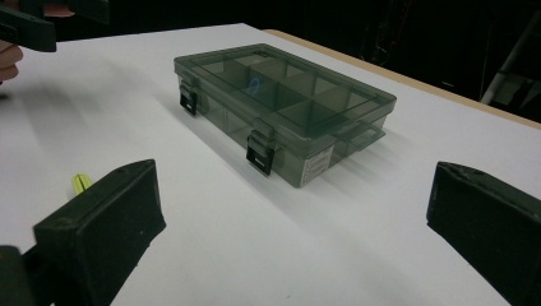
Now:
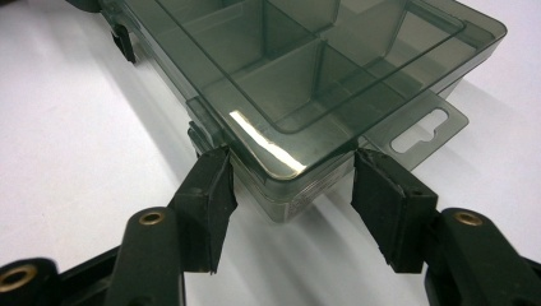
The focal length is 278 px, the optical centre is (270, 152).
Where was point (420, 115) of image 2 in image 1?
[363, 130]
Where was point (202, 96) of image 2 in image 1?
[262, 118]
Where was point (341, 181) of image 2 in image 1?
[327, 171]
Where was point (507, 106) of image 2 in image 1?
[410, 140]
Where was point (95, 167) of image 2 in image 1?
[185, 166]
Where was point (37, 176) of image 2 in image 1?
hidden
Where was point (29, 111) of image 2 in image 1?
[135, 141]
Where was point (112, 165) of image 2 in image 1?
[196, 165]
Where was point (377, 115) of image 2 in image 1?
[343, 126]
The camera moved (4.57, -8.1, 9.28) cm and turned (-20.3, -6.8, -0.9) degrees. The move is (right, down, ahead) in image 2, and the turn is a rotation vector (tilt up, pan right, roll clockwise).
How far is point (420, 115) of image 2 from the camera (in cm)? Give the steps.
Match in image 1: (363, 130)
Lens distortion: small
Corrected for the turn = (363, 130) rotated by (20.3, 6.8, 0.9) degrees = (415, 21)
Disparity in y = 21 - 115 = -94 px
Pixels from centre = 21 - 152 = -131 px
Depth = (focal length × move down - pixels from centre × move ahead) / disparity = (278 × (-8.1) - (-131) × 9.28) / (-94) = (-2251.8 - (-1215.68)) / (-94) = -1036.12 / (-94) = 11.0 cm
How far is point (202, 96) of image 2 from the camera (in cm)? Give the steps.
Match in image 1: (262, 118)
Lens distortion: small
Corrected for the turn = (262, 118) rotated by (20.3, 6.8, 0.9) degrees = (298, 8)
Disparity in x = 298 - 202 = 96 px
Pixels from centre = 298 - 270 = 28 px
Depth = (focal length × move right - pixels from centre × move ahead) / disparity = (278 × 4.57 - 28 × 9.28) / 96 = (1270.46 - 259.84) / 96 = 1010.62 / 96 = 10.5 cm
